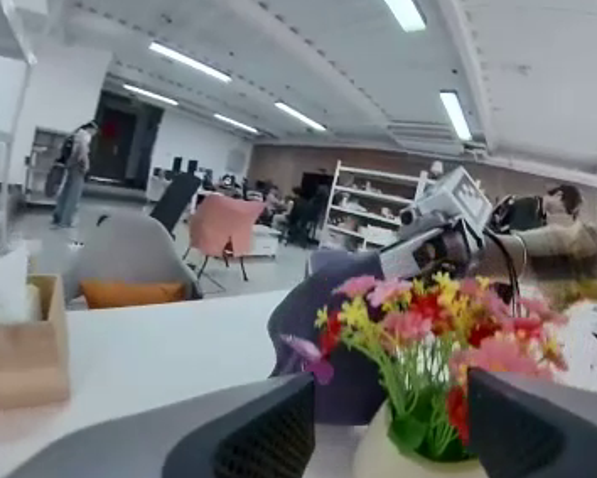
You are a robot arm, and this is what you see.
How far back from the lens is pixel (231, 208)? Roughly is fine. 249 centimeters.
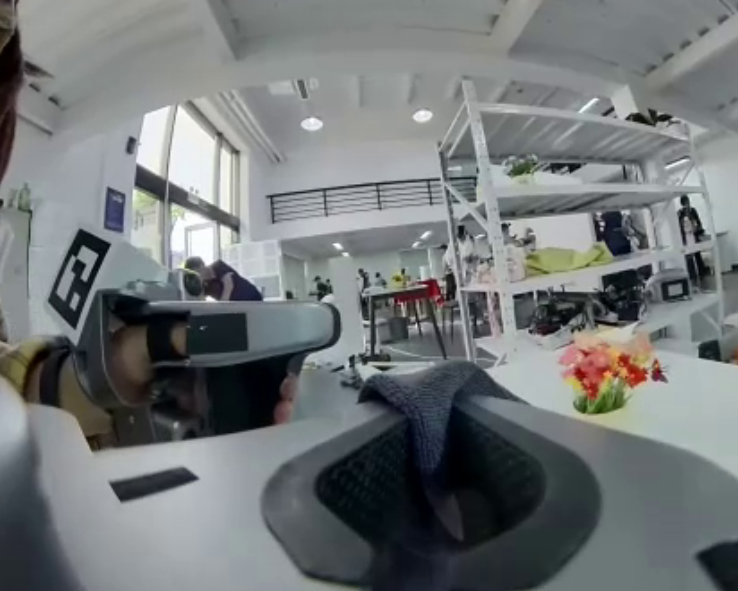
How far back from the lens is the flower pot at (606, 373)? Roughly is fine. 32 centimeters.
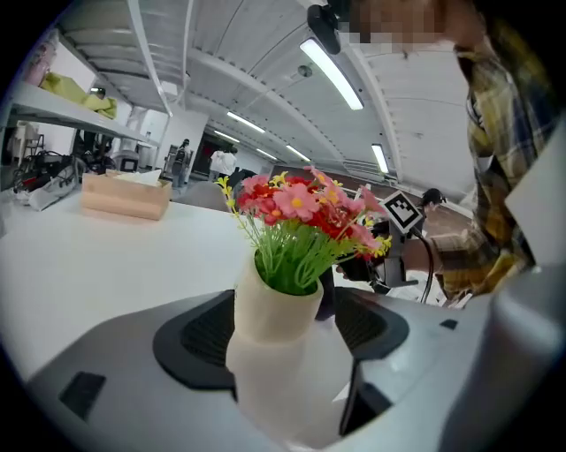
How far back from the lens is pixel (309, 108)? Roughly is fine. 236 centimeters.
